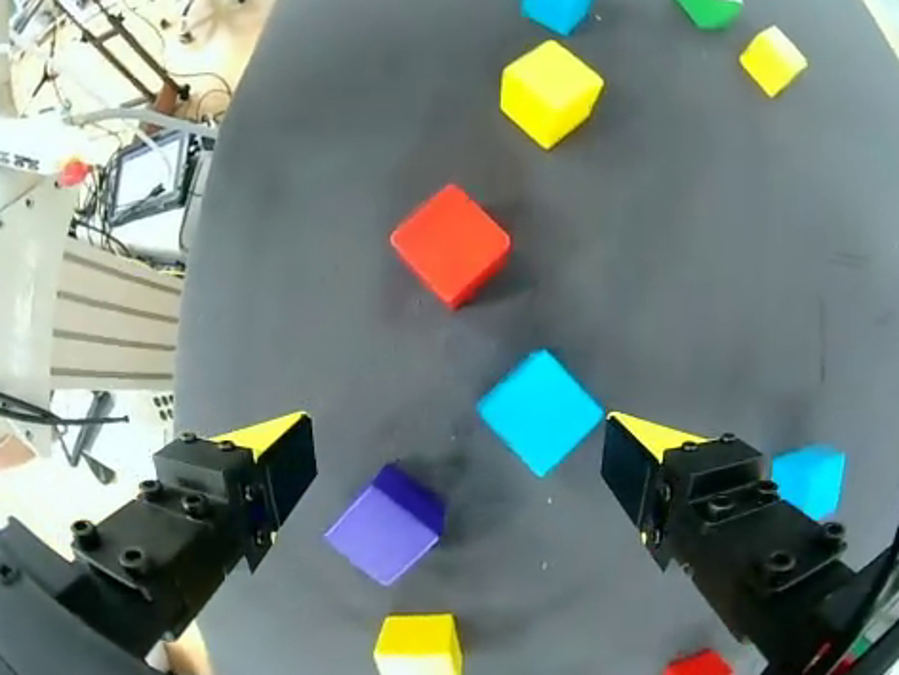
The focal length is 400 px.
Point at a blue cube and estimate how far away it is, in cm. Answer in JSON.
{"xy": [538, 409], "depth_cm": 12.1}
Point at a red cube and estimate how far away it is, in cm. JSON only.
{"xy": [450, 241], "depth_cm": 13.2}
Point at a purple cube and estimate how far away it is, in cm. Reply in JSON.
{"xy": [383, 525], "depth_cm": 11.2}
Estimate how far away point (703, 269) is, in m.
0.162
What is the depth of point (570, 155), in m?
0.172
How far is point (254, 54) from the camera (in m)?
0.186
